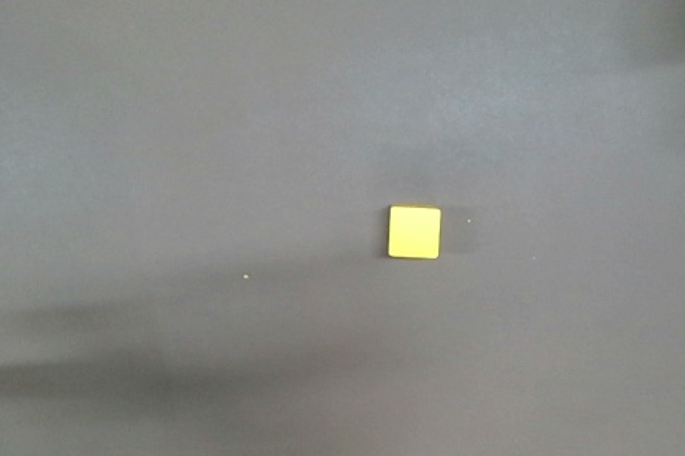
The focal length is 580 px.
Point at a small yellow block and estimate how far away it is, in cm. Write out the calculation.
Pixel: (413, 223)
Edges: (413, 258), (415, 206)
Size in pixels = √((415 - 413)² + (258 - 206)²) = 52 px
Real size ≈ 5.1 cm
Distance from the camera = focal length × real size / size in pixels = 580 × 5.1 / 52 = 56.9 cm
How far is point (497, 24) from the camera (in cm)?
56.7
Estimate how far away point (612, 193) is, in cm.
60.4
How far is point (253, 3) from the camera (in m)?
0.564
